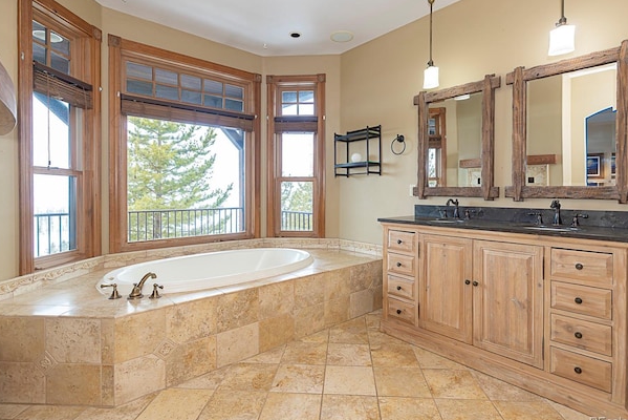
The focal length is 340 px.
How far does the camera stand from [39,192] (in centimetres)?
265

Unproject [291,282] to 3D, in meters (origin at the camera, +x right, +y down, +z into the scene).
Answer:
(-0.17, 0.57, 2.69)

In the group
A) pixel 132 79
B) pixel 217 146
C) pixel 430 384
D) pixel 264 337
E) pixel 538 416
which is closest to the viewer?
pixel 538 416

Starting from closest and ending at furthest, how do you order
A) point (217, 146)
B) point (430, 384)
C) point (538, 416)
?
point (538, 416)
point (430, 384)
point (217, 146)

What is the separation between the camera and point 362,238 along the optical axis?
3838mm

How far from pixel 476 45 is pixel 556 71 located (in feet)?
2.29

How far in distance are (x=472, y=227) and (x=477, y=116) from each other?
1.05 m

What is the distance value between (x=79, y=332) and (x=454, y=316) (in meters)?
2.30

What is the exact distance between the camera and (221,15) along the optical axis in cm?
320

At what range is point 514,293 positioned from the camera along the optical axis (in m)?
2.04

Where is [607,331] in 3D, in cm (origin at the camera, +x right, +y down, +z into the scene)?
(147, 61, 169)

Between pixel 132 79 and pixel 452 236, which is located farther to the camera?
pixel 132 79

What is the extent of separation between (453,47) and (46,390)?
3726mm

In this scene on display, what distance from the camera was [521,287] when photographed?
6.59 feet

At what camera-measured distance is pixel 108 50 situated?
3131 millimetres

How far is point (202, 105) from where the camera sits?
3711 mm

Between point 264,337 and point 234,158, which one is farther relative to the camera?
point 234,158

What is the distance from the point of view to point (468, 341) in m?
2.29

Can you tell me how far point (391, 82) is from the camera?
347 centimetres

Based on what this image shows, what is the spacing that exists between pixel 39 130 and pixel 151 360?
1929 mm

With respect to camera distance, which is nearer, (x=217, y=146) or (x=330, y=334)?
(x=330, y=334)

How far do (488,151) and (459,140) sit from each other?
11.2 inches

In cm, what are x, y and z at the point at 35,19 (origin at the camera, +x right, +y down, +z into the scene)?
(-203, -139, 253)
